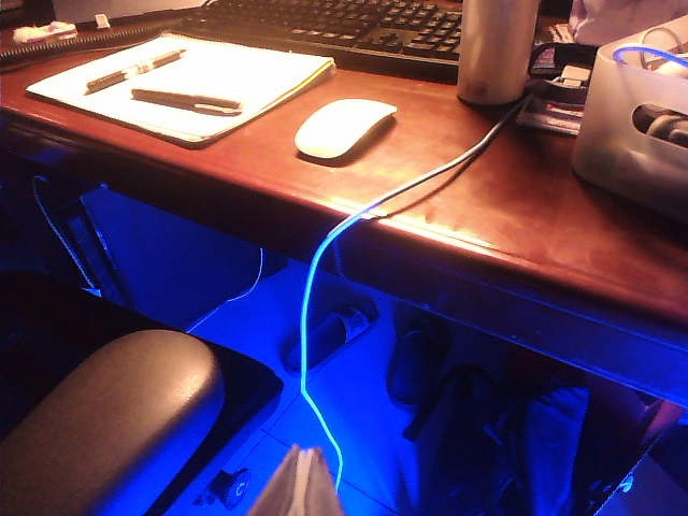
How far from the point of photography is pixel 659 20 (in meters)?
0.47

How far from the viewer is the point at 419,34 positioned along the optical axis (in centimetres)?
57.6

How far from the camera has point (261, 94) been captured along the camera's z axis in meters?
0.51

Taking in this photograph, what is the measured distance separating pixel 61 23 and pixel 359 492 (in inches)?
40.63

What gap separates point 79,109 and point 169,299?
871 mm

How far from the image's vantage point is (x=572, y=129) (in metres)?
0.42

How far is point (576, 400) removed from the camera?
790 millimetres

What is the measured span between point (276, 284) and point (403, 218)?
1251 mm

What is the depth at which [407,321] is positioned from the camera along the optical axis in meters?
1.40

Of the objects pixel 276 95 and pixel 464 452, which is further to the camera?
pixel 464 452

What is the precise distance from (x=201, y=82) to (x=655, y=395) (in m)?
0.51

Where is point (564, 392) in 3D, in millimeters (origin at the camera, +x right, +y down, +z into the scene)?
(344, 217, 796)

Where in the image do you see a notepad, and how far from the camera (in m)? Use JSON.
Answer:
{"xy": [192, 82], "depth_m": 0.548}

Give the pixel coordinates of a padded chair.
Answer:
(108, 429)

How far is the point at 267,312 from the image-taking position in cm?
146.5

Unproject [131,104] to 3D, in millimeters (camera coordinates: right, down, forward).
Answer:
(-233, -163, 516)

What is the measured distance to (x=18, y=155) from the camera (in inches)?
23.20

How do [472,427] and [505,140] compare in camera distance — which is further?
[472,427]

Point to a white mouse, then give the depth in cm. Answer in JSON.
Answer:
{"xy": [345, 127], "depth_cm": 42.8}

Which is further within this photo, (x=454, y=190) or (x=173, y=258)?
(x=173, y=258)
